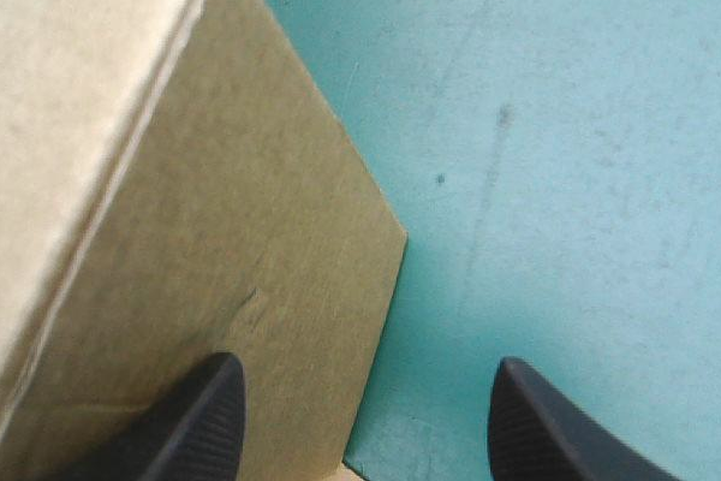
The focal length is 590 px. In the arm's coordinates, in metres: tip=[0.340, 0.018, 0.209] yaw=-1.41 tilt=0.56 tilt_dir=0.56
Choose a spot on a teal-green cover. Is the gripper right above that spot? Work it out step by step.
Teal-green cover: at (553, 161)
Where the gripper would land: (434, 366)
Gap right in the image ≈ 0.049 m
Gap up in the image ≈ 0.085 m
Image right, in the arm's axes = (cos(yaw), sin(yaw)) = (cos(-1.41), sin(-1.41)) = (0.160, -0.987)
Image up, in the arm's axes = (-sin(yaw), cos(yaw)) = (0.987, 0.160)
Move = gap right · image right + gap up · image up = 0.049 · (0.160, -0.987) + 0.085 · (0.987, 0.160) = (0.092, -0.035) m
Goal = tip + move = (0.340, 0.018) + (0.092, -0.035) = (0.432, -0.017) m
Distance to move = √(0.092² + (-0.035)²) = 0.098 m
Lined up (within 0.02 m)? 0.098 ≥ 0.02, so no
